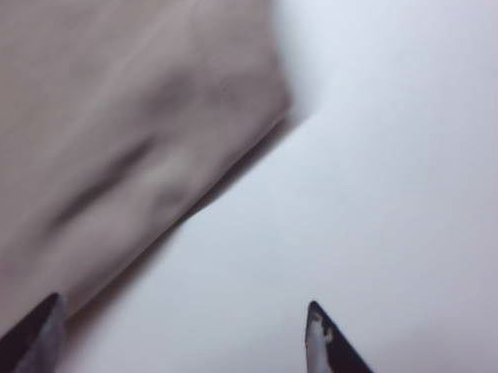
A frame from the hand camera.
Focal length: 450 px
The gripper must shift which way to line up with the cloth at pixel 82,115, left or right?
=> Left.
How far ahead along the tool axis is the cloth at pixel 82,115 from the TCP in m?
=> 0.100 m.
